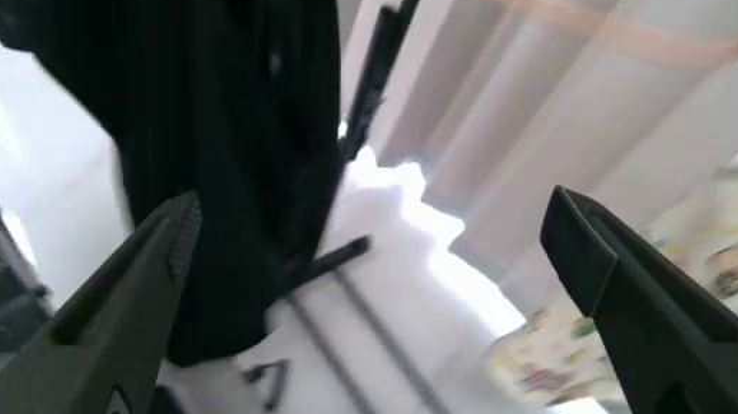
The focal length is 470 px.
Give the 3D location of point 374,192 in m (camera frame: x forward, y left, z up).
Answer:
(1.352, -0.013, 0.041)

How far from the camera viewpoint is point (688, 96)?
80.0cm

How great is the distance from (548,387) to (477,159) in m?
0.743

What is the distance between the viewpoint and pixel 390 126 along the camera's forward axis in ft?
4.310

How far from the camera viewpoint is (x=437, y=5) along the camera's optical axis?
1072 mm

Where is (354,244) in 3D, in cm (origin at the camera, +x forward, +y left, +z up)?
(123.5, 4.1, -10.0)

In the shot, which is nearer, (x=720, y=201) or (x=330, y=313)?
(x=720, y=201)

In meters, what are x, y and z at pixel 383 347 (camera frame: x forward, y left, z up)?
(1.127, -0.033, -0.344)

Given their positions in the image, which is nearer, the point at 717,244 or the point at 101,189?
the point at 717,244

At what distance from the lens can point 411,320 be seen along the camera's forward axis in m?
1.179

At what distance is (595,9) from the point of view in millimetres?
875

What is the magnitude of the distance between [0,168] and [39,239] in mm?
238

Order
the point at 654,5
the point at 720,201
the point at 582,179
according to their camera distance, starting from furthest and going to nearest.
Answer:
1. the point at 582,179
2. the point at 654,5
3. the point at 720,201

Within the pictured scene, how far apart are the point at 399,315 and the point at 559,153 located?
53.7 centimetres

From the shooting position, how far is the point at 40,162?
3.665ft

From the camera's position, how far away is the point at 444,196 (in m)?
1.333

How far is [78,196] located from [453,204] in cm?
99.3

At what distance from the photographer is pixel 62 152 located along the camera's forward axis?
1.149m

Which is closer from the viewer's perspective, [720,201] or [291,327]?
[720,201]

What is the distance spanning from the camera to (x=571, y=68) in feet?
3.135

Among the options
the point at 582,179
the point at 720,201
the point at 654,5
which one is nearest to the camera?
the point at 720,201

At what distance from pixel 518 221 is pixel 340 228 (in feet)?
1.495

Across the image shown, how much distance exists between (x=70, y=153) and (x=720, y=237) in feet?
4.345
